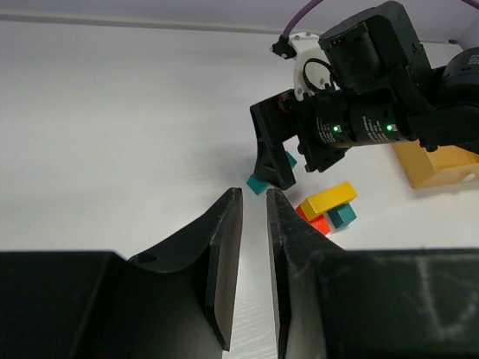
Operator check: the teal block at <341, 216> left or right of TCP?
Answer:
right
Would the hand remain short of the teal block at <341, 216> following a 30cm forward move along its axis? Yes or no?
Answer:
no
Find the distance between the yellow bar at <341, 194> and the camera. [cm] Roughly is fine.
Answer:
45
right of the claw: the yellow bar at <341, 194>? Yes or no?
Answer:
yes
